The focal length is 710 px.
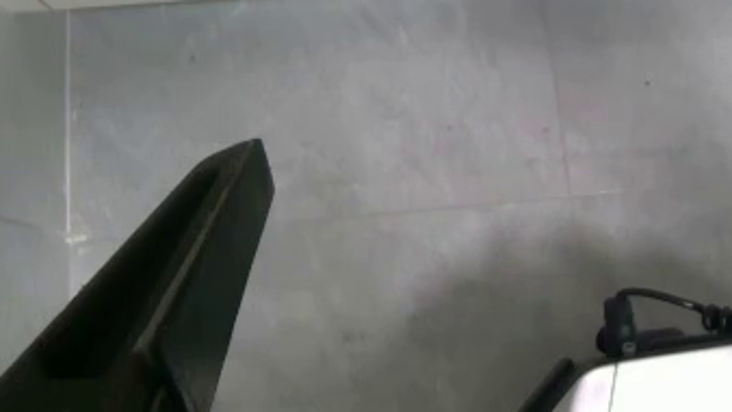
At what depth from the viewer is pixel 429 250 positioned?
0.81m

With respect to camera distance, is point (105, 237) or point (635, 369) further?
point (105, 237)

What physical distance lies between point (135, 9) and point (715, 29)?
70.9 cm

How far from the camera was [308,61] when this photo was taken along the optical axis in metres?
0.85

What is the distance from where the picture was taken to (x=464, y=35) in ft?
2.77

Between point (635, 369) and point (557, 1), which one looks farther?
point (557, 1)

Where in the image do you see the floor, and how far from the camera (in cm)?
(702,74), 81.3 cm

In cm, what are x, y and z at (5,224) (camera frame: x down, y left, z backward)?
(1.7, 34.0, -73.3)

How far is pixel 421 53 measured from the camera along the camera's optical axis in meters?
0.84

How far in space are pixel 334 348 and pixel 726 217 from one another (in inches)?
19.01

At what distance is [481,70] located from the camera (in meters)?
0.84

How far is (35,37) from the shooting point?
0.81m

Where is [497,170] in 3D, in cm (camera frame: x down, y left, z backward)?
(-4.3, -15.5, -81.7)

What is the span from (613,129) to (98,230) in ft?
1.99

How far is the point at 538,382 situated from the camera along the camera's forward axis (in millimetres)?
772

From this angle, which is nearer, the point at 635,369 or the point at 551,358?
the point at 635,369

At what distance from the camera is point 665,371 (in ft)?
1.62

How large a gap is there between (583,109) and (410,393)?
1.276ft
